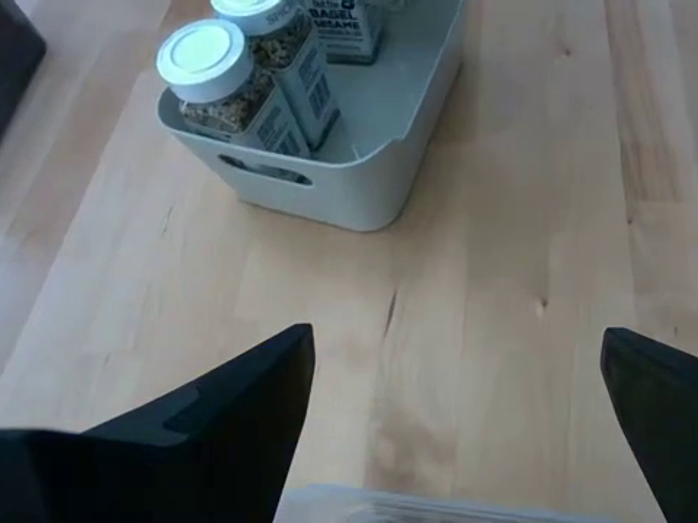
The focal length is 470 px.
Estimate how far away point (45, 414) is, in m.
0.28
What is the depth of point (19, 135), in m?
0.38
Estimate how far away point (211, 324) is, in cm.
29.1
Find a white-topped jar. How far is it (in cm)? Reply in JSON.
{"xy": [233, 108], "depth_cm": 24.0}
